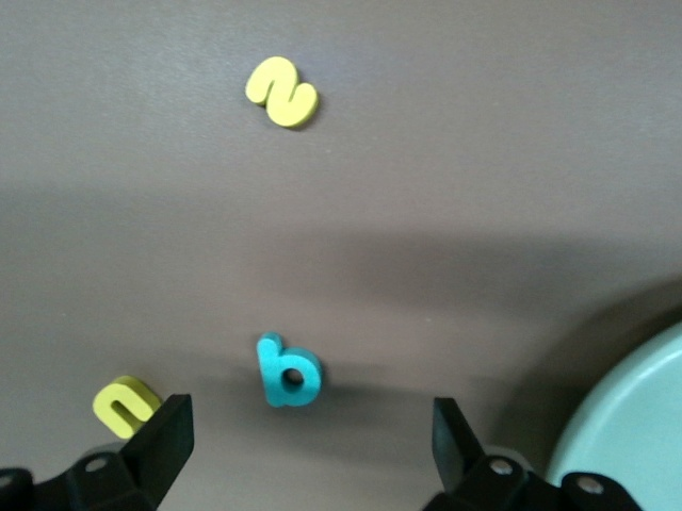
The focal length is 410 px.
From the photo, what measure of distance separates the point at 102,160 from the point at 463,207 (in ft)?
0.48

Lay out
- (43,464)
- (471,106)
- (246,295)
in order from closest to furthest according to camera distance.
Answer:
(471,106) → (246,295) → (43,464)

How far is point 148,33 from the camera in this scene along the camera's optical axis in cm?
15.8

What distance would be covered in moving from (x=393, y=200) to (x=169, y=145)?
93 millimetres

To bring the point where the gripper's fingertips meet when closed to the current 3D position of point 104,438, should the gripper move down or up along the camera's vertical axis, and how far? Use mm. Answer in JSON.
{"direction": "down", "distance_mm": 27}

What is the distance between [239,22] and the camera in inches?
6.08

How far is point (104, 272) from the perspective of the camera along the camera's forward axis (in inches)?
7.03

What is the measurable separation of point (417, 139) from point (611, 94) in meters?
0.07

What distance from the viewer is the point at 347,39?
6.03 inches

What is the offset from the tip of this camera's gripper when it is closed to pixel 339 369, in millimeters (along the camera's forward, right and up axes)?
(16, 9, 11)

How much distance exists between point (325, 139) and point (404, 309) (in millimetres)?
76

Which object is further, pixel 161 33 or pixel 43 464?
pixel 43 464

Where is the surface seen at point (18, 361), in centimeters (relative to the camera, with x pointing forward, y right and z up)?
(19.1, -15.2, -4.9)

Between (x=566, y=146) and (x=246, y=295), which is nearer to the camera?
(x=566, y=146)

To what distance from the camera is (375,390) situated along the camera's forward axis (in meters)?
0.18

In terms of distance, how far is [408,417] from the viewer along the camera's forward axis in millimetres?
182

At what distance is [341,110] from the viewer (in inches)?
6.23

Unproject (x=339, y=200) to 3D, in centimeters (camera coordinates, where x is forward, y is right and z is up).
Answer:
(16.5, -0.2, 2.3)

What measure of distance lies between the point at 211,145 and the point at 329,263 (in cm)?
6.7

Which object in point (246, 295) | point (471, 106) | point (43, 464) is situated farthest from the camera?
point (43, 464)

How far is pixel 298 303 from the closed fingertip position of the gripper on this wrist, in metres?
0.04

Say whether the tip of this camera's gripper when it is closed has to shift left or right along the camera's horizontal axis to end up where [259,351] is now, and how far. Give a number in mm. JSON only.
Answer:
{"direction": "left", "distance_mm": 25}

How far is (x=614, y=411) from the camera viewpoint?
5.71 inches

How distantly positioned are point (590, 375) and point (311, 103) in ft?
0.52

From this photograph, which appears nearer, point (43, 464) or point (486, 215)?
point (486, 215)

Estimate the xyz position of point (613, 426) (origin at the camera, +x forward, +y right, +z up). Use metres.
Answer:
(0.168, 0.111, -0.070)

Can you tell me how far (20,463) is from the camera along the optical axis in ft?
0.66
